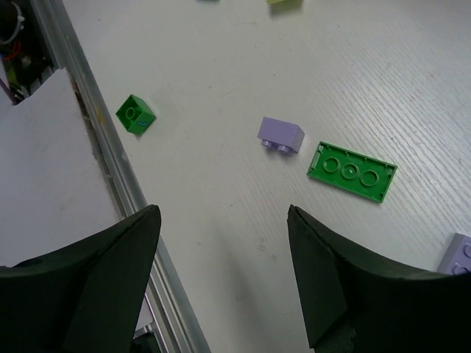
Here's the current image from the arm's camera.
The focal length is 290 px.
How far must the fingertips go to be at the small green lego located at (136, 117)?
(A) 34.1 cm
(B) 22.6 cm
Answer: (B)
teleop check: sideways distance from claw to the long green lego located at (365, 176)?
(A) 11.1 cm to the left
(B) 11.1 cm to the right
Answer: (B)
